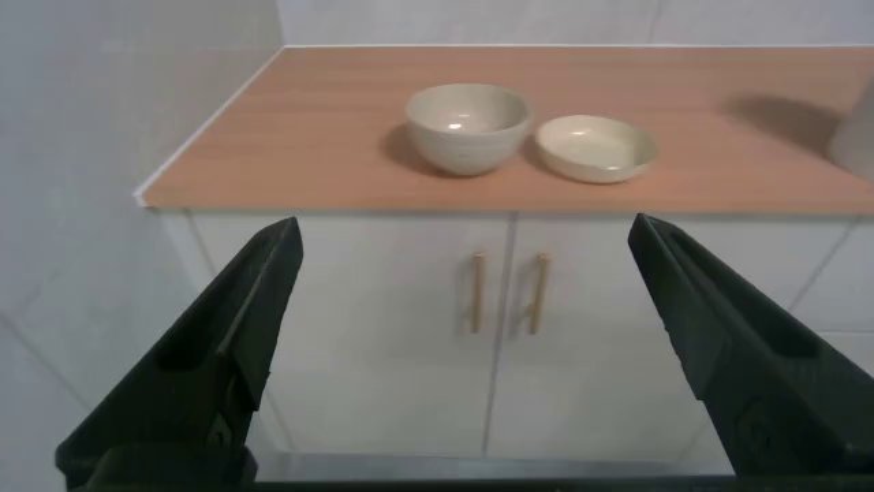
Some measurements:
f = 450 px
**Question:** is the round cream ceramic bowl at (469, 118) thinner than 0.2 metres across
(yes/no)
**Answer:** Yes

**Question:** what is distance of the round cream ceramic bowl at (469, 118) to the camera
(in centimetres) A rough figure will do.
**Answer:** 54 centimetres

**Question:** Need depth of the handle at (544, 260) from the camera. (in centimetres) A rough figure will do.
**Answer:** 52 centimetres

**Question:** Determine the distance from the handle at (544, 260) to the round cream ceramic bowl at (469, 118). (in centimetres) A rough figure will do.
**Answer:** 19 centimetres

